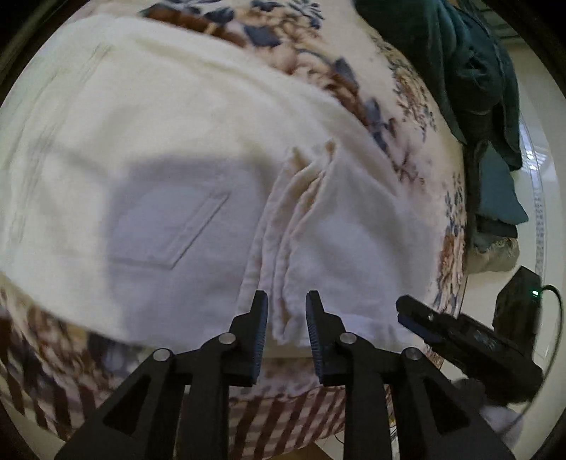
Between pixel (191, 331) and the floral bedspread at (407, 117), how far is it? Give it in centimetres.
about 40 centimetres
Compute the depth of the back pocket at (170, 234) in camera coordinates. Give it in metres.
about 0.11 metres
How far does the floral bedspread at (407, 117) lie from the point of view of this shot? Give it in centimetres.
about 27 centimetres
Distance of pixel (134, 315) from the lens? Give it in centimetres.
about 10 centimetres
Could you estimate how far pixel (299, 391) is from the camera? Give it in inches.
about 7 inches
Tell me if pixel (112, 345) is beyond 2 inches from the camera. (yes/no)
yes
